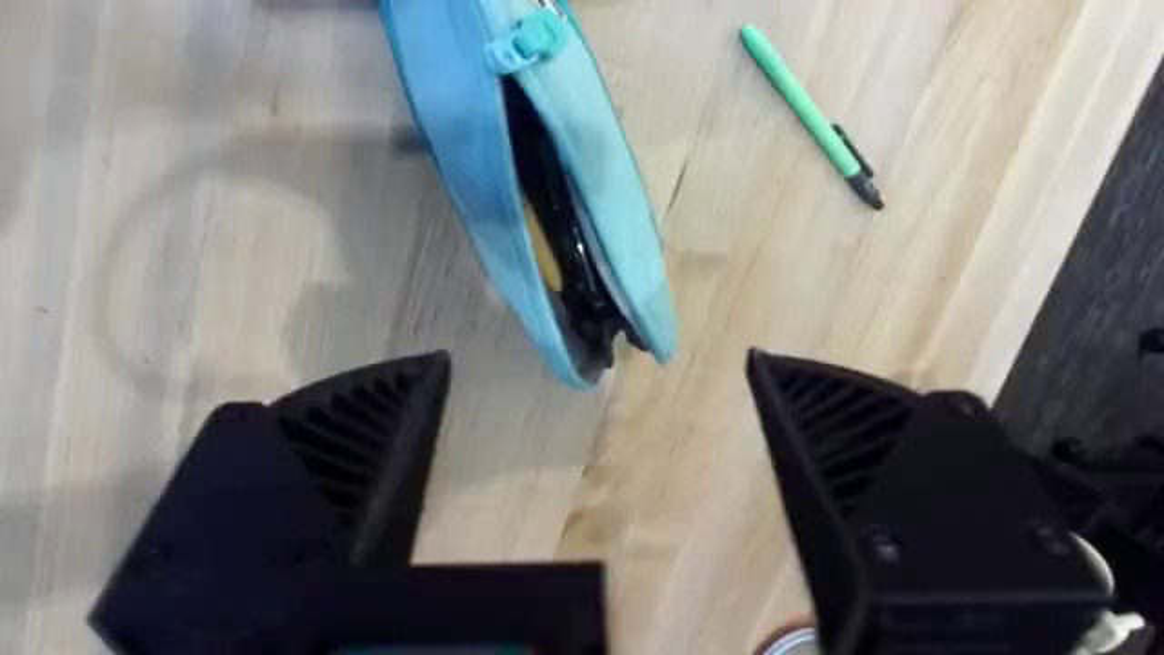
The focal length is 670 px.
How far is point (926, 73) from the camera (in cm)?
40.6
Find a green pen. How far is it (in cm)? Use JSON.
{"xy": [830, 137], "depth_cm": 39.2}
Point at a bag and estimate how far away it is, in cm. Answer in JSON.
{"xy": [495, 60], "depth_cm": 24.3}
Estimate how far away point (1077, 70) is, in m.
0.439
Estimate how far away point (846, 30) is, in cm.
38.2
